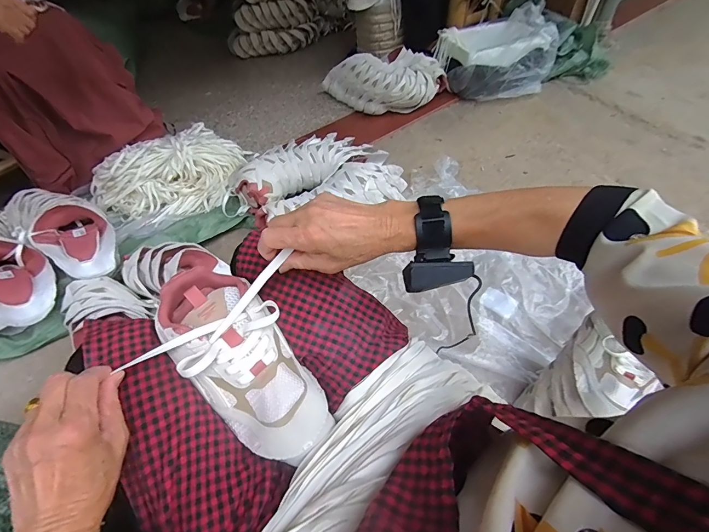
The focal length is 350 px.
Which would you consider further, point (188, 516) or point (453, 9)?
point (453, 9)

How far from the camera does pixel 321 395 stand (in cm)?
37.8

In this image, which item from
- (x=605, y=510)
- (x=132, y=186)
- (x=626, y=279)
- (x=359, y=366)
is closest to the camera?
(x=605, y=510)

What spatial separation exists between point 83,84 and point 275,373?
1109 millimetres

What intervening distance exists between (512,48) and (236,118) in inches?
41.28

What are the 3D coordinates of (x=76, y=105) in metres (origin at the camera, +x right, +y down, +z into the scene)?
(-0.803, -0.464, 0.971)

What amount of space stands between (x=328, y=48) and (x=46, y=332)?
179.6 centimetres

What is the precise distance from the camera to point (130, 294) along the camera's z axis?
772 mm

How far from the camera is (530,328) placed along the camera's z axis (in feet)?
2.801

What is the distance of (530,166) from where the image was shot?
1170 mm

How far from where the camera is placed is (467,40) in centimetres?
135.7

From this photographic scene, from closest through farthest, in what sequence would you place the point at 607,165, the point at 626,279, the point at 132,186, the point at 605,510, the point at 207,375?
the point at 605,510 → the point at 626,279 → the point at 207,375 → the point at 132,186 → the point at 607,165

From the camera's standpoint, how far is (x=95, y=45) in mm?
969

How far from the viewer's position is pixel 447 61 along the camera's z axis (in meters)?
1.328

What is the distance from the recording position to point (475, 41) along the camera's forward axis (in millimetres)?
1341

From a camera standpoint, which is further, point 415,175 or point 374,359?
point 415,175

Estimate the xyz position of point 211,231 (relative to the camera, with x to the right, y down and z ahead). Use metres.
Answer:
(-0.377, -0.091, 0.914)

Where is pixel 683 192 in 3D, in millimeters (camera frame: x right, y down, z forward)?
(1001, -226, 1127)

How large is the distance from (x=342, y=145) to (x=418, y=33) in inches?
32.13

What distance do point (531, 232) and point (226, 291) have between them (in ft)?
1.045

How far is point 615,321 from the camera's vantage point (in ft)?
1.027

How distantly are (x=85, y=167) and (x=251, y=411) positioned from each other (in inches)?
42.85

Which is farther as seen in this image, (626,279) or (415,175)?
(415,175)
